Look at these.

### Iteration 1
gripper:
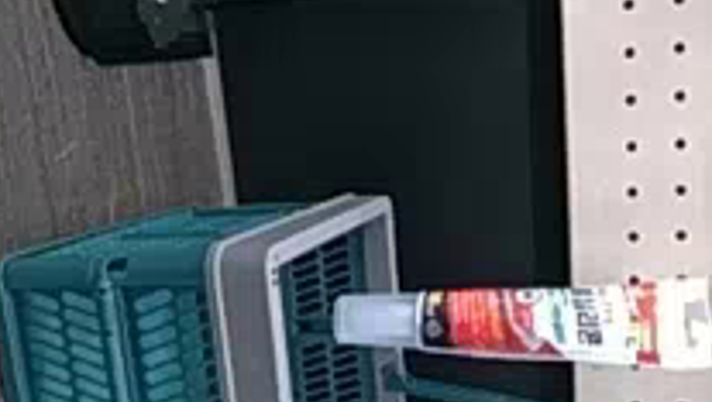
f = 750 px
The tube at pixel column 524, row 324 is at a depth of 40.5cm.
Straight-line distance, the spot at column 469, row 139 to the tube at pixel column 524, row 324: 18.4cm.
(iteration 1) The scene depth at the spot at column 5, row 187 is 38.9cm.
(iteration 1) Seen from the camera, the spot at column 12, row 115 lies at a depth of 39.7cm.

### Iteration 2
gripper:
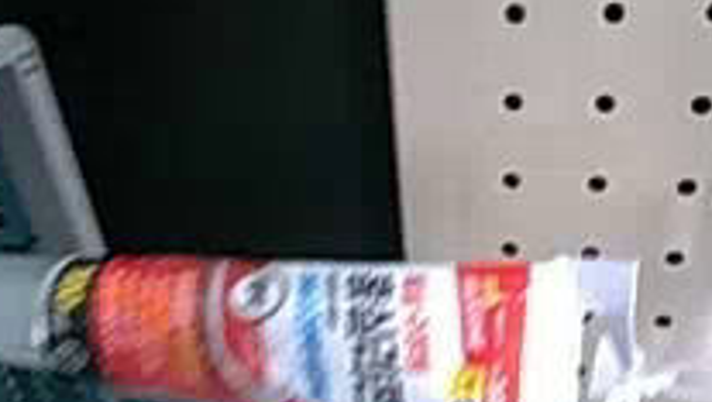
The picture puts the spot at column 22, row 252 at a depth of 29.2cm.
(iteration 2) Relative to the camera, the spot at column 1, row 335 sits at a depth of 21.2cm.
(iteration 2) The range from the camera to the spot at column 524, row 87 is 24.4cm.

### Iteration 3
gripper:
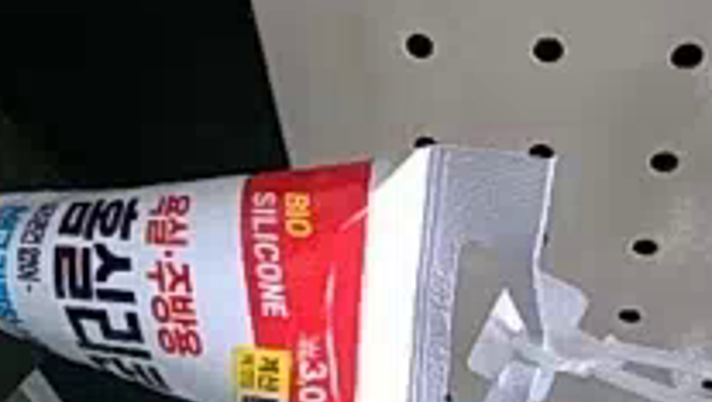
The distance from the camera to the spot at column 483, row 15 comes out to 16.7cm.
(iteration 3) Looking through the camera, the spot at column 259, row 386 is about 11.0cm away.
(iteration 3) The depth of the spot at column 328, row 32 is 18.0cm.
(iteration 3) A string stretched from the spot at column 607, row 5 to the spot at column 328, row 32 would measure 6.3cm.
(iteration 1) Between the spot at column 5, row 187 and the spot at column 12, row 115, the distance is 3.9cm.
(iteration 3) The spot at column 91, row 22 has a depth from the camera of 20.3cm.
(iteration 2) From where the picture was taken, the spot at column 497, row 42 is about 23.9cm away.
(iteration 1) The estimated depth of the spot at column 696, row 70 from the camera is 45.8cm.
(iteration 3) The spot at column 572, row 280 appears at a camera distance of 21.2cm.
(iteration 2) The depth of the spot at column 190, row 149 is 33.9cm.
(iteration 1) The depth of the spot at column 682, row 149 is 46.4cm.
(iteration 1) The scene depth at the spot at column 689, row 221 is 46.7cm.
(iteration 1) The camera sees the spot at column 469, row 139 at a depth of 54.9cm.
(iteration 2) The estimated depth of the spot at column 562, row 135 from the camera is 24.9cm.
